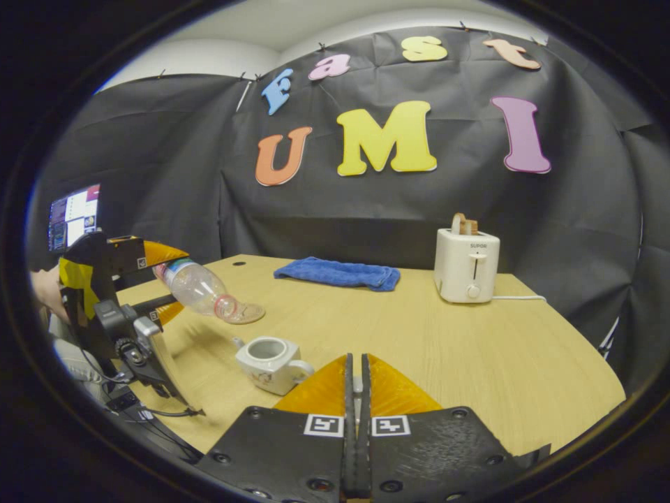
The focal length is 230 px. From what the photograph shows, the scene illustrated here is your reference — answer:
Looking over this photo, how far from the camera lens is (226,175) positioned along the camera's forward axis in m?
1.18

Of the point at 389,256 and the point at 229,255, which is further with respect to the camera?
the point at 229,255

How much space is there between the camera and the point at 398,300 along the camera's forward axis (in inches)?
20.25

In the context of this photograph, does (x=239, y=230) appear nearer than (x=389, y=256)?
No

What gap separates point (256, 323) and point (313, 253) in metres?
0.58

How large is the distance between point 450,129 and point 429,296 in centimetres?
59.6

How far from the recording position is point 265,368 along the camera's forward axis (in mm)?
198

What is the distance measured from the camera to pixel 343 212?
849 mm

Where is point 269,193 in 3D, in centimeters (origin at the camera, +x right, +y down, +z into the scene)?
(-31.6, -32.1, 104.2)

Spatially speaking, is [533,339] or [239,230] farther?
[239,230]

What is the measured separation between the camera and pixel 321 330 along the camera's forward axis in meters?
0.39

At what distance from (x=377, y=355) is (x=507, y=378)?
20.2 centimetres

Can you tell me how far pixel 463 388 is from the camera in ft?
0.66

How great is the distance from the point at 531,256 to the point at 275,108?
1.40m

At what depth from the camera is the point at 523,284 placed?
0.53 meters

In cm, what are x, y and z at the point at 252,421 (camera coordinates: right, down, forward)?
(-3.4, 7.1, 5.9)

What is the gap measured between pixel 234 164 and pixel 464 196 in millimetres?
1186

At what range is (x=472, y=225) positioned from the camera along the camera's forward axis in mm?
487

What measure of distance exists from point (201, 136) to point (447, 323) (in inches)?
62.48

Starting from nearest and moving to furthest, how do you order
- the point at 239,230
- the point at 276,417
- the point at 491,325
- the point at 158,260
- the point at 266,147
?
1. the point at 276,417
2. the point at 158,260
3. the point at 491,325
4. the point at 266,147
5. the point at 239,230

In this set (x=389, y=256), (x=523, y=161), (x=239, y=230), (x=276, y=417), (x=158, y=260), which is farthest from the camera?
(x=239, y=230)

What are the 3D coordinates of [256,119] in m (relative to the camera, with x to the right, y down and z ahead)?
(-0.471, -0.880, 1.081)

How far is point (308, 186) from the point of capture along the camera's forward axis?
3.022ft
